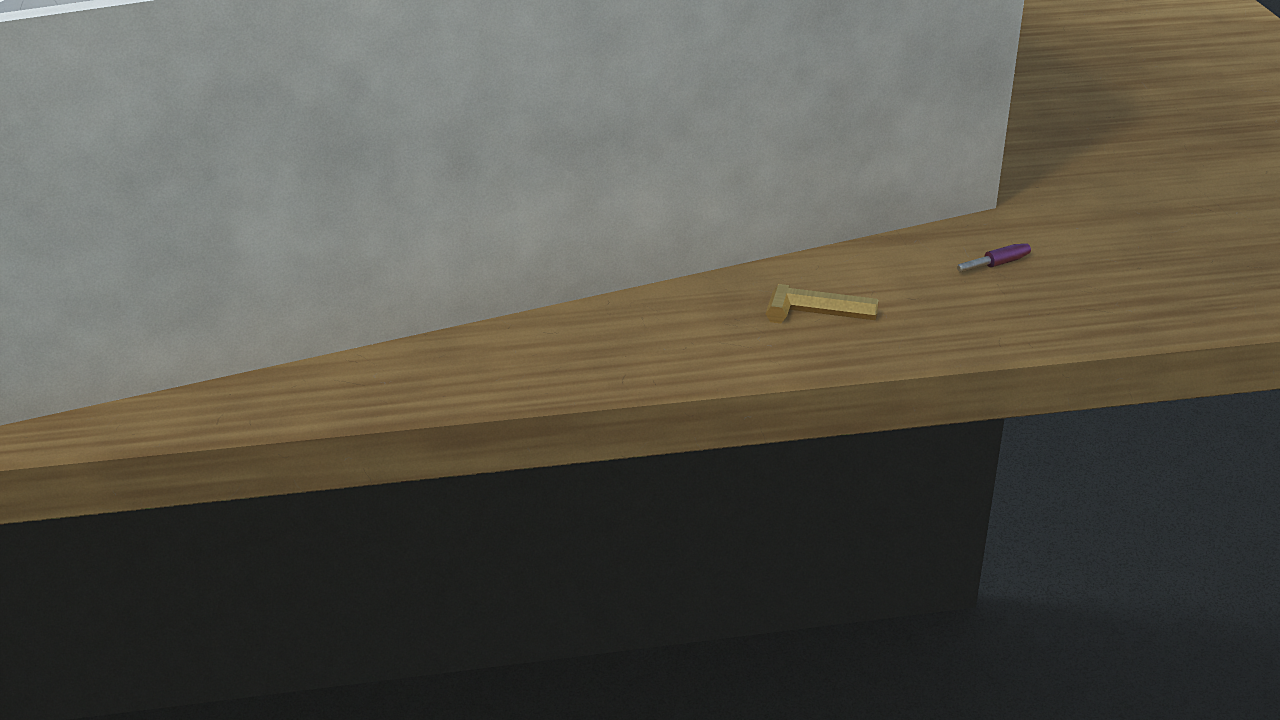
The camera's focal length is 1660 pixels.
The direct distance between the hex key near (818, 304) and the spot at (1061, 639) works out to 4 feet.
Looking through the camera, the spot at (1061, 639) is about 6 feet away.
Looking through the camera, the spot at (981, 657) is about 6 feet away.
